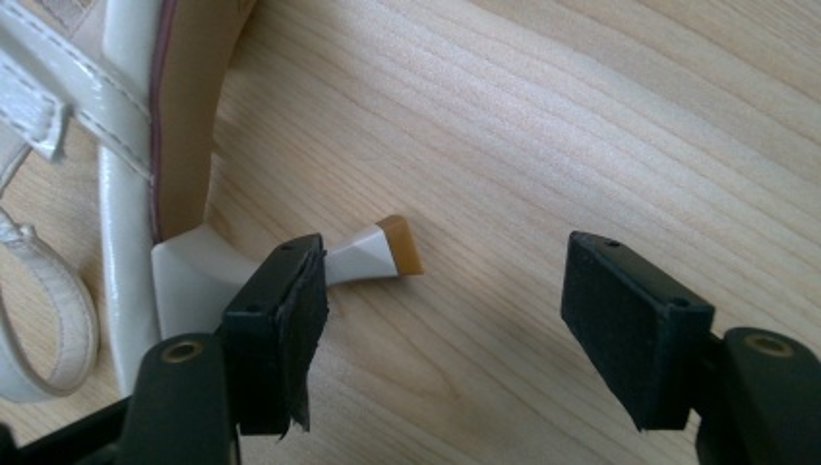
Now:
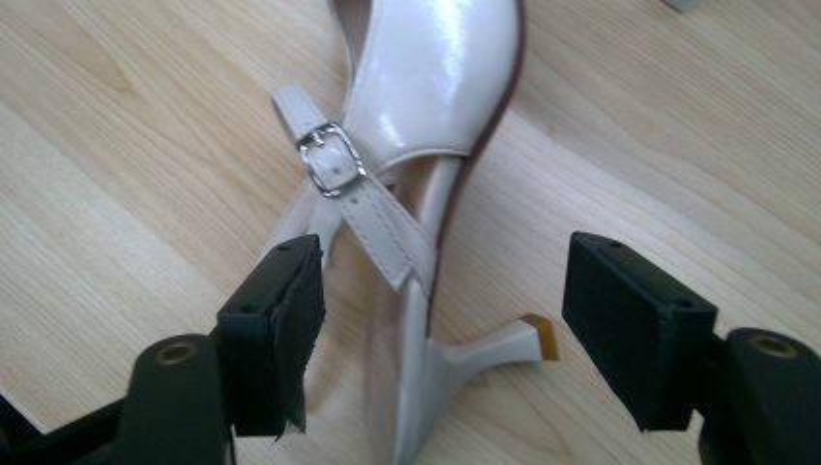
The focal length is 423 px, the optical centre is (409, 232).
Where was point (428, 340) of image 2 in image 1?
[161, 242]
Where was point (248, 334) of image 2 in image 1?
on the gripper
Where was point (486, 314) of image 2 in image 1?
[341, 223]
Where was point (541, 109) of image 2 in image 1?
out of view
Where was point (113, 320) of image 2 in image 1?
out of view
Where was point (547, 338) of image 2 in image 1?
[401, 243]
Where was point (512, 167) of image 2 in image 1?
[370, 22]
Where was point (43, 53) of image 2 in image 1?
out of view
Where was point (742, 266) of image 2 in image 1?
[693, 131]
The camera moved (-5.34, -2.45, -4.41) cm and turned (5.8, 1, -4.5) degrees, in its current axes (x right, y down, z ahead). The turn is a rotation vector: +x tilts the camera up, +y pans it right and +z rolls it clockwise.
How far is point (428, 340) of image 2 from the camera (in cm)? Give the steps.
In image 1: (161, 242)
Lens distortion: small
Without the rotation = (161, 242) rotated by (-5.8, -1, 4.5) degrees = (148, 265)
Parallax in x = 148 - 428 = -280 px
Pixels from centre = 148 - 409 = -261 px
Depth = (focal length × move right - pixels from centre × move ahead) / parallax = (423 × (-5.34) - (-261) × (-4.41)) / (-280) = (-2258.82 - 1151.01) / (-280) = -3409.83 / (-280) = 12.2 cm
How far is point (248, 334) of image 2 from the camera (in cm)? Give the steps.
In image 1: it moves with the camera, so can't triangulate
Estimated depth ≈ 6.4 cm
